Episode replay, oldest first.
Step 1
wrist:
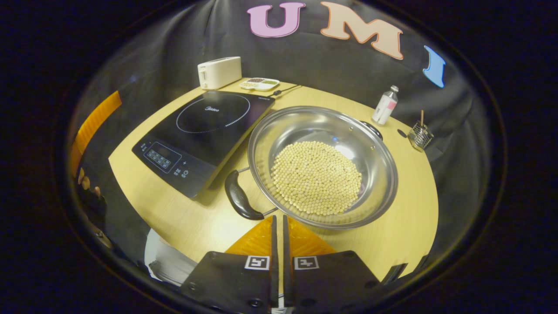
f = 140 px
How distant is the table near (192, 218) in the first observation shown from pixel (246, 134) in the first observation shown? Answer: 8.3in
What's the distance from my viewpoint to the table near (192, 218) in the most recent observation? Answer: 7.3in
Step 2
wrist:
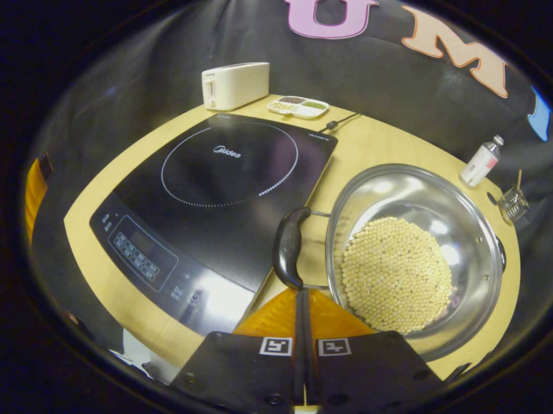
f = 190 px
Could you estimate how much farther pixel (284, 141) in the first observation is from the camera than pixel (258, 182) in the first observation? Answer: 4.9in
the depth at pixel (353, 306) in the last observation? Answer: 6.3in
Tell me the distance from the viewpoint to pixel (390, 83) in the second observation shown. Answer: 13.5in
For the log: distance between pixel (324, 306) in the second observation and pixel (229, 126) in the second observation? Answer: 12.8in
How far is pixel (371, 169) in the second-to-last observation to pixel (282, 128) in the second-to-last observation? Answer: 8.4in
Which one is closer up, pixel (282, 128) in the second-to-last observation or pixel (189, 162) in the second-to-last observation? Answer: pixel (189, 162) in the second-to-last observation
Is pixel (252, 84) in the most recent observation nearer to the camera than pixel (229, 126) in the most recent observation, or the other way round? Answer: pixel (229, 126) in the most recent observation
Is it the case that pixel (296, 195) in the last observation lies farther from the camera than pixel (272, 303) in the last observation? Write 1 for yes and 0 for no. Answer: 1
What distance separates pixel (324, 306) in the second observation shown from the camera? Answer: 3.9in
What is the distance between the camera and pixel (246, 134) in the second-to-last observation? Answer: 10.6in
